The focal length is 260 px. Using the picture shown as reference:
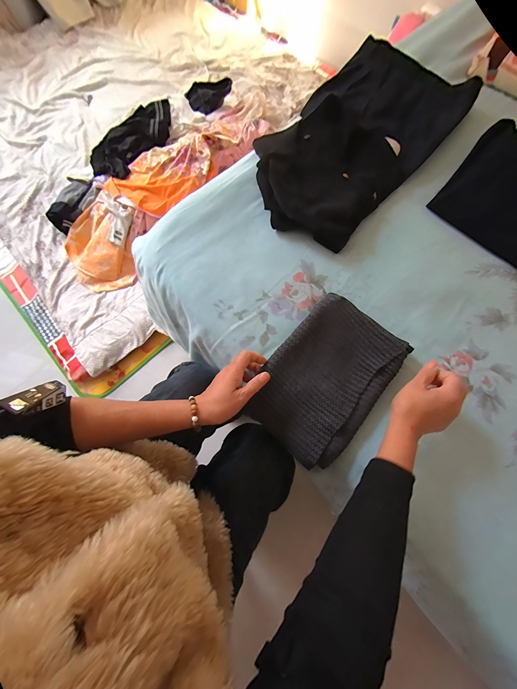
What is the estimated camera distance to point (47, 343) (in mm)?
1013

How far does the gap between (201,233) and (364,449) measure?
1.645ft

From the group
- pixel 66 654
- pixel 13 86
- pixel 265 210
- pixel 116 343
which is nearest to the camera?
pixel 66 654

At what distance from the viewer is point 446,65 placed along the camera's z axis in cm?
66.4

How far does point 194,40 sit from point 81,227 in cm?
124.5

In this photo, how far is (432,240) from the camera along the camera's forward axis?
0.540 meters

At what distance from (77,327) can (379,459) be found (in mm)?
1063

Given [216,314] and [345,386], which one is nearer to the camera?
[345,386]

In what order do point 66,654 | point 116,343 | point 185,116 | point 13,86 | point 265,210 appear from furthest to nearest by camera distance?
point 13,86, point 185,116, point 116,343, point 265,210, point 66,654

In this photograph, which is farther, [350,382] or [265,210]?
[265,210]

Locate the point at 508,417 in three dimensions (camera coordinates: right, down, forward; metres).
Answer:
(0.416, 0.122, 0.436)

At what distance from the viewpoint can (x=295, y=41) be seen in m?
1.341

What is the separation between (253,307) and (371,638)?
442 mm

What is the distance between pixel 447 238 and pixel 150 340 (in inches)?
36.60

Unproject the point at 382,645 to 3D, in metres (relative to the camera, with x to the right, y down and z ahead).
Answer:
(0.119, 0.288, 0.251)

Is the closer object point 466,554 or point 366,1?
point 466,554

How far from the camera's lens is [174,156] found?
981 millimetres

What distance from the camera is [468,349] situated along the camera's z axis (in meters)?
0.477

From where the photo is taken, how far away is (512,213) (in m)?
0.516

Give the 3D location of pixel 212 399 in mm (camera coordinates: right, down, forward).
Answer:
(-67, 80, 382)

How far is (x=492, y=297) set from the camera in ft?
1.656

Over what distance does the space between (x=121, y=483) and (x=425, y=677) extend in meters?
1.325

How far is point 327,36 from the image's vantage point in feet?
4.065
